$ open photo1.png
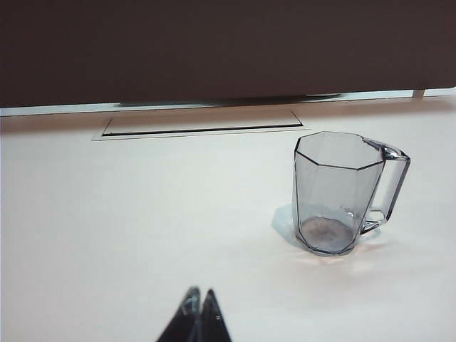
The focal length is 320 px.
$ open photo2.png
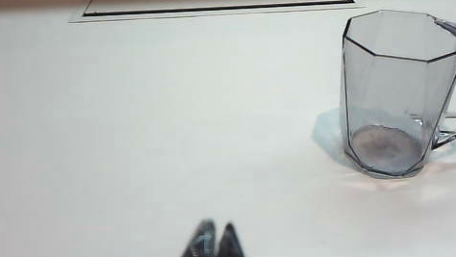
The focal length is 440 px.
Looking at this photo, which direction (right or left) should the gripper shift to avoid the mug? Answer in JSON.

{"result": "left"}

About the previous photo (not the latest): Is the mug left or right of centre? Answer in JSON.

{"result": "right"}

